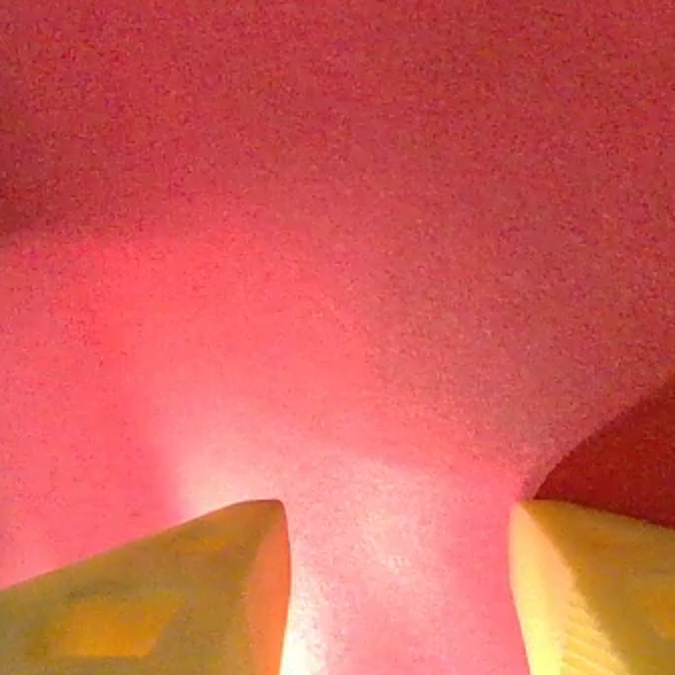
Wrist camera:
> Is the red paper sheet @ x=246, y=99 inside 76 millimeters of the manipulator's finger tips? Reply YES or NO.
YES
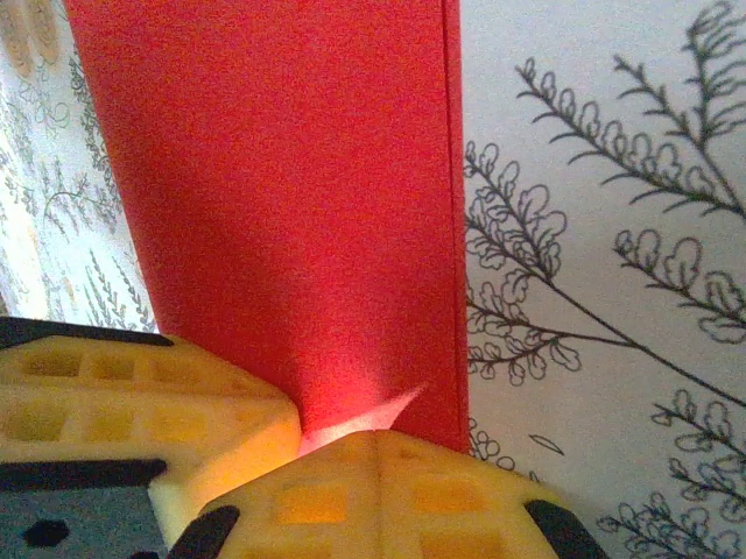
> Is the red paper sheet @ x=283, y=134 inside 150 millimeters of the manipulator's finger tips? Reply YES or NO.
YES
